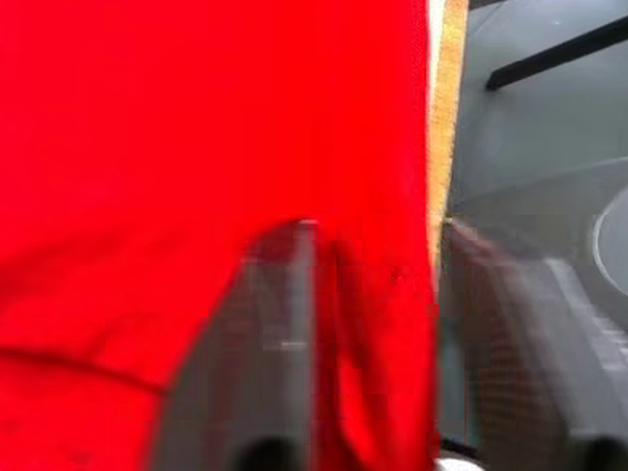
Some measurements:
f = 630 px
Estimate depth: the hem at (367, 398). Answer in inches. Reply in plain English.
Looks like 3.4 inches.
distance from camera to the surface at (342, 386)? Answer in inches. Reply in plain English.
Somewhere near 3.4 inches.
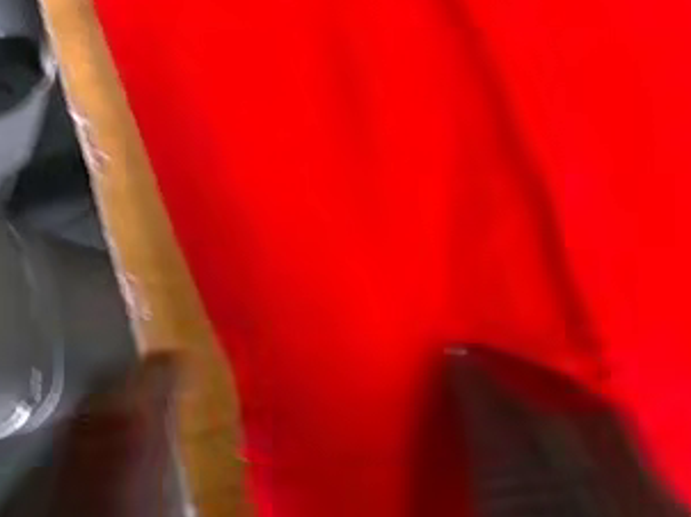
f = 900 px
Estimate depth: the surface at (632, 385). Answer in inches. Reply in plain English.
Looks like 3.9 inches.
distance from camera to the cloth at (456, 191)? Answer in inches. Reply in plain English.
Somewhere near 4.1 inches.
